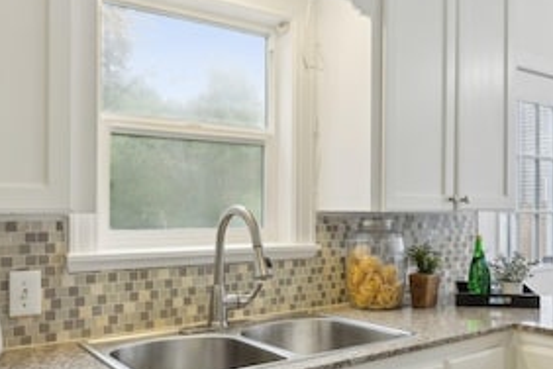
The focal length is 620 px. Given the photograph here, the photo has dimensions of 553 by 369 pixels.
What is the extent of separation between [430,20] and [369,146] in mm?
564

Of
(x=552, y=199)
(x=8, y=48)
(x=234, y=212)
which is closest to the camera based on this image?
(x=8, y=48)

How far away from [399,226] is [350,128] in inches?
22.1

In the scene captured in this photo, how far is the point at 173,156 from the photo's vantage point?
7.11 ft

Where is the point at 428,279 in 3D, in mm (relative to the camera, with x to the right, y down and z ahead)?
(592, 369, 2330)

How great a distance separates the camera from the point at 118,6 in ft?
6.80

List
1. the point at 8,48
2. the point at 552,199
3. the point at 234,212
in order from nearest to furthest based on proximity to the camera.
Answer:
the point at 8,48
the point at 234,212
the point at 552,199

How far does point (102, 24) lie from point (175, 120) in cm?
38

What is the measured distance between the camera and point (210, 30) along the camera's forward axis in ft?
7.49

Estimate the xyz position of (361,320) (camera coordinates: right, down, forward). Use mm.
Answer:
(294, 465, 2062)

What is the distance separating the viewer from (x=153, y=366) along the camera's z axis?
1814 millimetres

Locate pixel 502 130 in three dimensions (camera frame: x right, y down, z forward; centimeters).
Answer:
(98, -23, 259)

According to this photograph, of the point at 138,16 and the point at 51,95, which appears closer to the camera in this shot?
the point at 51,95

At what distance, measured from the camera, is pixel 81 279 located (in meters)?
1.83

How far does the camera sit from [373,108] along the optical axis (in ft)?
7.21

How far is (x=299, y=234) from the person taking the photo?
7.77ft

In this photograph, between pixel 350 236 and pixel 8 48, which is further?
pixel 350 236

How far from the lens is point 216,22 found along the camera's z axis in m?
2.29

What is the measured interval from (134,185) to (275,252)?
550mm

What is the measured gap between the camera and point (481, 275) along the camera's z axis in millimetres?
2400

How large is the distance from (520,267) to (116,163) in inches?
63.0

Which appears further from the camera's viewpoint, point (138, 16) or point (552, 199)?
point (552, 199)

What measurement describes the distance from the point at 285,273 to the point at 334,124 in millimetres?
595
